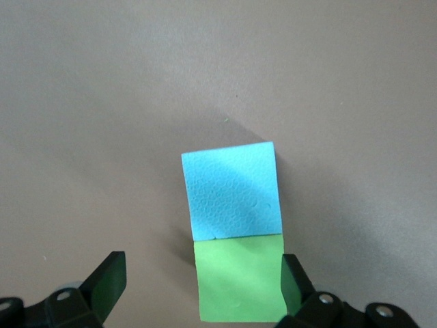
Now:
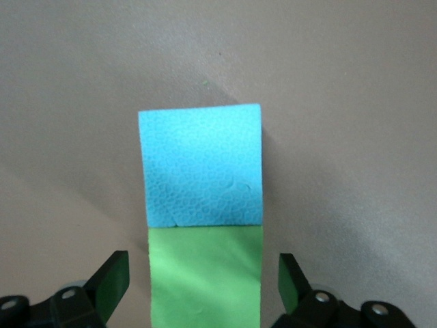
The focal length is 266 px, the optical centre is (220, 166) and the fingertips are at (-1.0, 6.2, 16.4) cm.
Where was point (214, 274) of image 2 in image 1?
[247, 275]
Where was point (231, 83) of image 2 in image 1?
[247, 118]
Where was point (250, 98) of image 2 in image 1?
[264, 130]
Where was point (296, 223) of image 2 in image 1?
[312, 230]
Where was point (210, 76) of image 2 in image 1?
[230, 114]
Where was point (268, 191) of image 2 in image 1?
[285, 204]
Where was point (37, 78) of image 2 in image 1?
[92, 127]
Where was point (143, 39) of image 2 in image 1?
[173, 89]
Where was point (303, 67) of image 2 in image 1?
[306, 101]
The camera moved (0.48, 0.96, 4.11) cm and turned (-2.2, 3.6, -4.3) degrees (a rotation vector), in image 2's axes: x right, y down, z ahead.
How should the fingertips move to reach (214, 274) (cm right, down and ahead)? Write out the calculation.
In image 1: (247, 275)
Lens distortion: small
Corrected for the turn = (247, 275) rotated by (2.2, -3.6, 4.3) degrees = (222, 264)
Disparity in y = 264 - 274 = -10 px
Pixels from centre = 264 - 166 = 98 px
Depth = (focal length · move down - pixels from centre · move ahead) / disparity = (266 · 0.96 - 98 · 4.11) / (-10) = (255.36 - 402.78) / (-10) = -147.42 / (-10) = 14.7 cm
Right of the camera = (x - centre x) · depth / focal length = (214 - 220) · 14.7 / 266 = -0.3 cm
Down from the camera = (y - centre y) · depth / focal length = (274 - 166) · 14.7 / 266 = 6.0 cm
Offset = (right, down, depth) - fingertips = (-0.3, 6.0, 14.7) - (-1.0, 6.2, 16.4) = (0.7, -0.2, -1.7) cm
If I closed now, would that point be between the fingertips? yes
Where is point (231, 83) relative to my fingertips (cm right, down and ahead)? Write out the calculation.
In image 1: (247, 118)
Lens distortion: small
Corrected for the turn = (247, 118) rotated by (2.2, -3.6, 4.3) degrees = (234, 109)
Disparity in y = 109 - 83 = 26 px
Pixels from centre = 109 - 166 = -57 px
Depth = (focal length · move down - pixels from centre · move ahead) / disparity = (266 · 0.96 - (-57) · 4.11) / 26 = (255.36 - (-234.27)) / 26 = 489.63 / 26 = 18.8 cm
Right of the camera = (x - centre x) · depth / focal length = (231 - 220) · 18.8 / 266 = 0.8 cm
Down from the camera = (y - centre y) · depth / focal length = (83 - 166) · 18.8 / 266 = -5.9 cm
Offset = (right, down, depth) - fingertips = (0.8, -5.9, 18.8) - (-1.0, 6.2, 16.4) = (1.8, -12.1, 2.4) cm
If I closed now, would that point be between the fingertips? no
